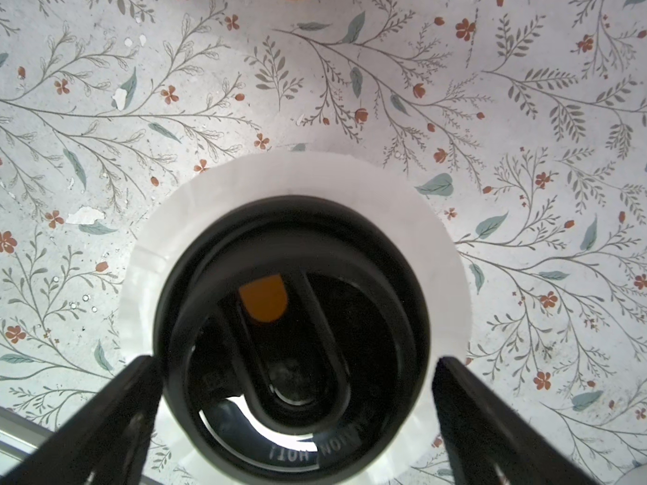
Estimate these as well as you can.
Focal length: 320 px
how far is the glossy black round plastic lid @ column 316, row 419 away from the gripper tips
Roughly 0.018 meters
